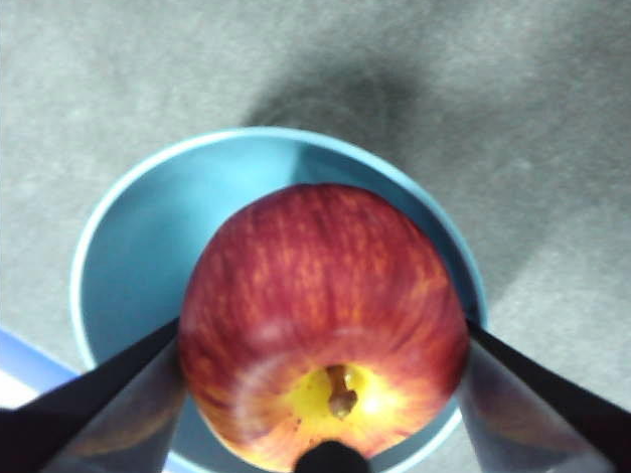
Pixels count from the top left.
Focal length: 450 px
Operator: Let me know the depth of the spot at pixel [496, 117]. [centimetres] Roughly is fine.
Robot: 16
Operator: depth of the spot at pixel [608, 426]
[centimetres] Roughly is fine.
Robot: 7
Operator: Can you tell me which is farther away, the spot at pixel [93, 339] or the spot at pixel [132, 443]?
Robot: spot at pixel [93, 339]
